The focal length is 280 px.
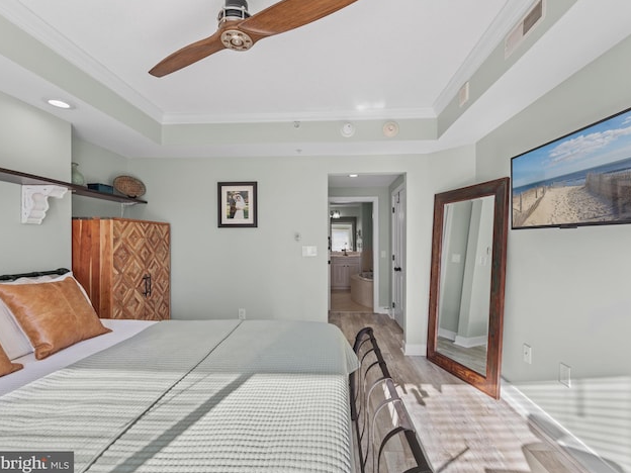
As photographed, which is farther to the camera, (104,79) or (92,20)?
(104,79)

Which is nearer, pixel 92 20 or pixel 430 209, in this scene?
pixel 92 20

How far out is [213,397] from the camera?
1092 mm

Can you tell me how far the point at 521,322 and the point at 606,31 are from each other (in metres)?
1.88

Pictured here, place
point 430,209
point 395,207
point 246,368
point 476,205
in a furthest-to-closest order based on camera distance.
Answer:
point 395,207 > point 430,209 > point 476,205 > point 246,368

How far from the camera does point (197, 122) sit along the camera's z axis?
2.95 meters

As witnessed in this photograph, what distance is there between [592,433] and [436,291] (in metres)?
1.55

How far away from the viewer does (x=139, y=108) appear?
8.64 feet

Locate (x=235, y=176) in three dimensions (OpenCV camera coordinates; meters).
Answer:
(-0.95, -0.71, 3.37)

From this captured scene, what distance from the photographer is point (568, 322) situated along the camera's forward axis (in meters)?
1.74

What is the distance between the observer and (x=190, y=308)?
11.2ft

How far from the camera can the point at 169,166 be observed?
3394 millimetres

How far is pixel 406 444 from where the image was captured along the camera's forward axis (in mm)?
1862

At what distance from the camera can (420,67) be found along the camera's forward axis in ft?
6.92

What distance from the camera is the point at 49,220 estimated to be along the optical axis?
7.33ft

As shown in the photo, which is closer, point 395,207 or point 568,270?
point 568,270

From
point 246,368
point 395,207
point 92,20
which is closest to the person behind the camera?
point 246,368

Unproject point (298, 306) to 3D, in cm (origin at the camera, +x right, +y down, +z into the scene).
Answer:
(-19, 83, 335)

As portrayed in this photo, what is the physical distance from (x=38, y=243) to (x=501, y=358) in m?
3.71

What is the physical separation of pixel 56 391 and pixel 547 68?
2.88 meters

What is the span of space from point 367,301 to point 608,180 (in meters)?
4.52

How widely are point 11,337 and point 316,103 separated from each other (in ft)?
8.80

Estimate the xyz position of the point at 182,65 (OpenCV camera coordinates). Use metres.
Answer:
(-0.80, -1.03, 1.70)
